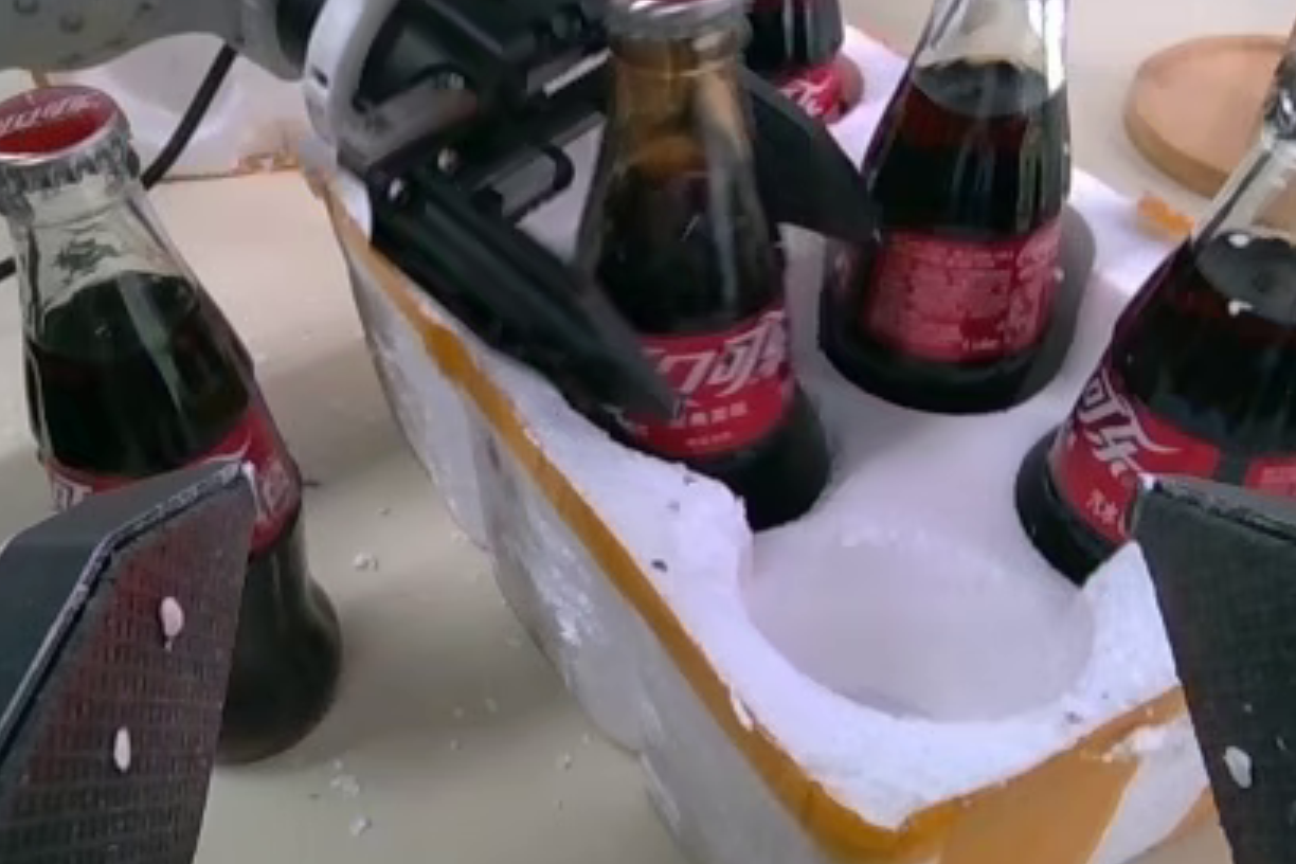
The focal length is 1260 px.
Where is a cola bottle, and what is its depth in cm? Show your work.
Position in the image: (141, 389)
Endpoints: (47, 468), (253, 377)
Apparent size = sqrt((253 - 47)**2 + (468 - 377)**2) = 225 px
Real size ~ 4.8 cm
Depth = focal length * real size / apparent size = 1260 * 4.8 / 225 = 26.9 cm
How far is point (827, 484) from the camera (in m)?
0.30
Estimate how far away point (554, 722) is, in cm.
33.8
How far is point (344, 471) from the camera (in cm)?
40.6
